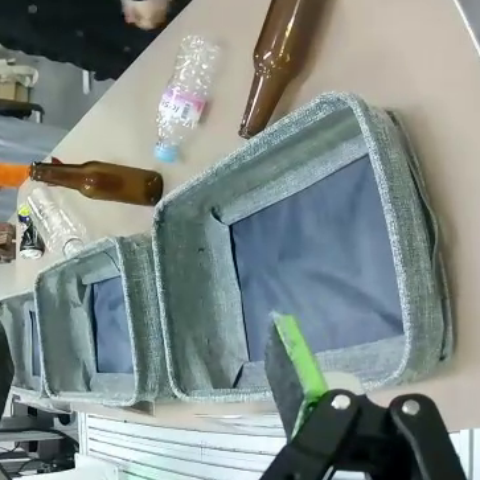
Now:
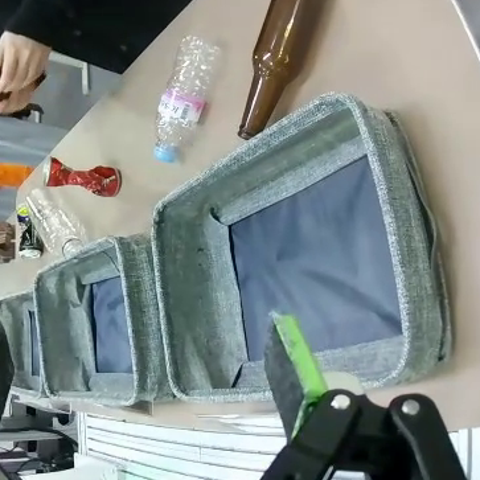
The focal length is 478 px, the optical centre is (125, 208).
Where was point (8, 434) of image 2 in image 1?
[9, 434]
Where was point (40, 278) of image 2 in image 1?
[41, 278]
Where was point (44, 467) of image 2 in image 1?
[45, 467]
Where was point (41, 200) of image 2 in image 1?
[42, 200]
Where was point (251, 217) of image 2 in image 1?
[252, 217]
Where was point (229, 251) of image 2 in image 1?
[230, 251]
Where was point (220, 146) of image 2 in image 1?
[221, 145]
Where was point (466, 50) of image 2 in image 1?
[467, 50]
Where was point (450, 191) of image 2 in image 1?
[451, 190]
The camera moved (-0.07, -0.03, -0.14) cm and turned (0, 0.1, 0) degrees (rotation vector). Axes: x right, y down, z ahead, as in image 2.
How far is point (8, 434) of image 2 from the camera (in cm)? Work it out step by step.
Same point in image 1: (9, 434)
Lens distortion: too large to triangulate
Depth ≈ 232.1 cm
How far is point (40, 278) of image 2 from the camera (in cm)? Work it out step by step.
Same point in image 1: (41, 278)
Lens distortion: small
With the camera's turn undone = (41, 278) rotated by (0, -0.1, 0) degrees = (40, 278)
Disparity in x = 40 - 40 = 0 px, too small to triangulate
Depth ≈ 82.2 cm
